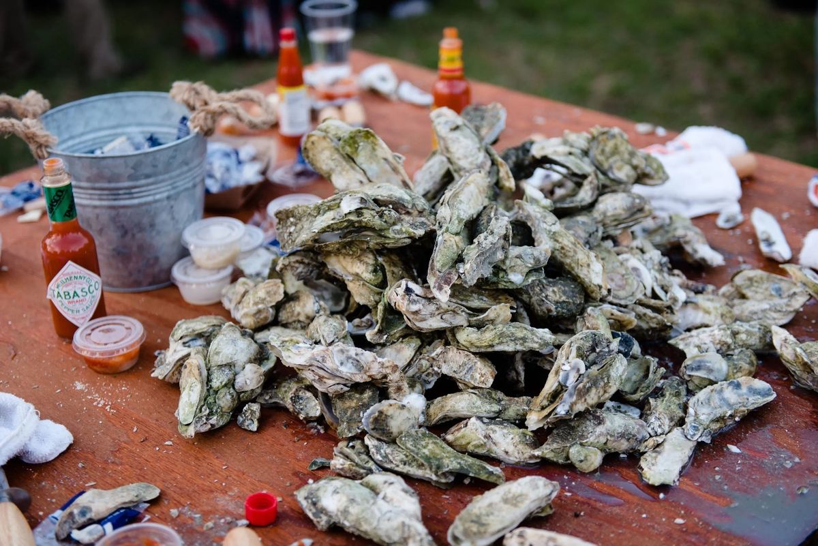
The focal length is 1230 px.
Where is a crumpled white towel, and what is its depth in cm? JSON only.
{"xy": [697, 172], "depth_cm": 132.1}
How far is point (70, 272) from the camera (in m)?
1.06
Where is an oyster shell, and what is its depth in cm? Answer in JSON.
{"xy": [356, 220], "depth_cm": 102.2}
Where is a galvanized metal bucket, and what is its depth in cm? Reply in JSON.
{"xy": [131, 183], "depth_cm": 112.9}
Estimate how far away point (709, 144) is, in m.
1.40
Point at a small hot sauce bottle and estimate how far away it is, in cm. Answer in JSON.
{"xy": [68, 255], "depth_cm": 105.7}
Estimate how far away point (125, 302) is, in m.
1.17
